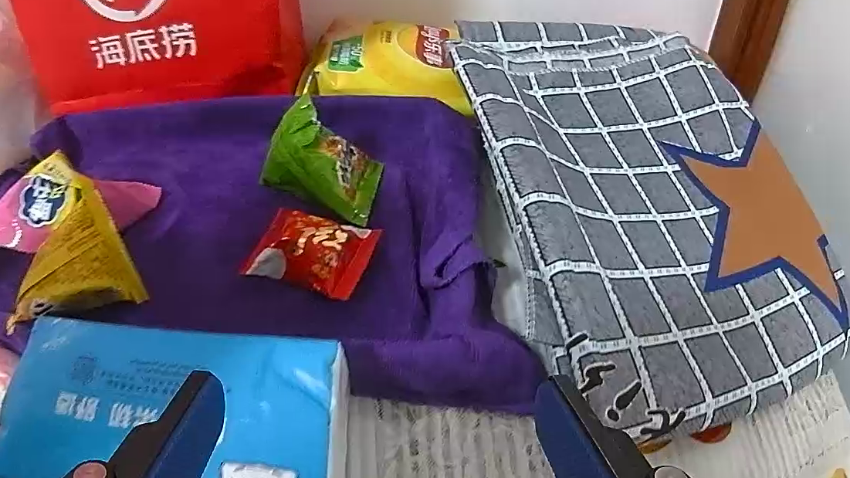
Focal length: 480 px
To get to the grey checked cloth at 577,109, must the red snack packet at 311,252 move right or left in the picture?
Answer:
right
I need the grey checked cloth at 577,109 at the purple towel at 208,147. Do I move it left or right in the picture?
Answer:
left
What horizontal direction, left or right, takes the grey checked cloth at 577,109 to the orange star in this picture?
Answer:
right
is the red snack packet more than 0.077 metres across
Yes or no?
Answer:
no
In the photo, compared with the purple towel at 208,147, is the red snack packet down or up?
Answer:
down
